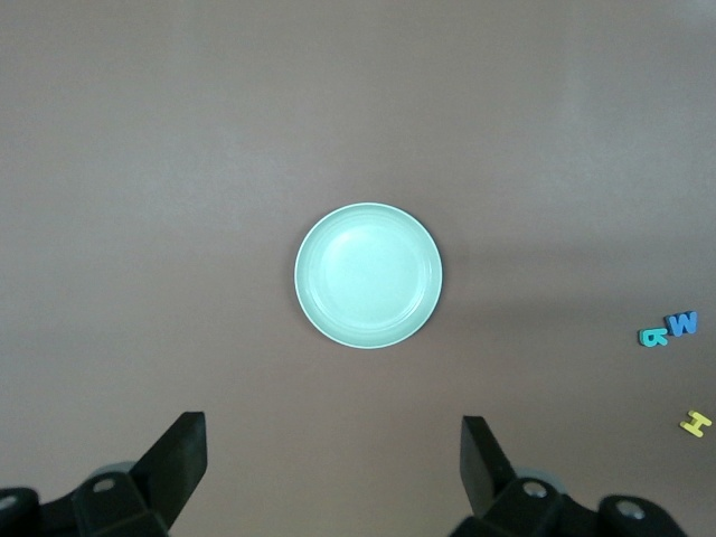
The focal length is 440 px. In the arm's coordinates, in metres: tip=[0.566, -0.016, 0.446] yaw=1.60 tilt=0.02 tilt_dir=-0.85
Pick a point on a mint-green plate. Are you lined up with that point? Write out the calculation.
Mint-green plate: pixel (369, 269)
Going straight down, the gripper lands at: (358, 286)
Gap right in the image ~ 0.016 m
Gap up in the image ~ 0.024 m
Image right, in the arm's axes = (cos(yaw), sin(yaw)) = (cos(1.60), sin(1.60)) = (-0.029, 1.000)
Image up, in the arm's axes = (-sin(yaw), cos(yaw)) = (-1.000, -0.029)
Move = gap right * image right + gap up * image up = 0.016 * (-0.029, 1.000) + 0.024 * (-1.000, -0.029) = (-0.024, 0.015) m
New position = tip + move = (0.566, -0.016) + (-0.024, 0.015) = (0.542, -0.001) m
Distance to move = sqrt((-0.024)**2 + 0.015**2) = 0.028 m
Lined up (within 0.02 m)? 0.028 >= 0.02, so no
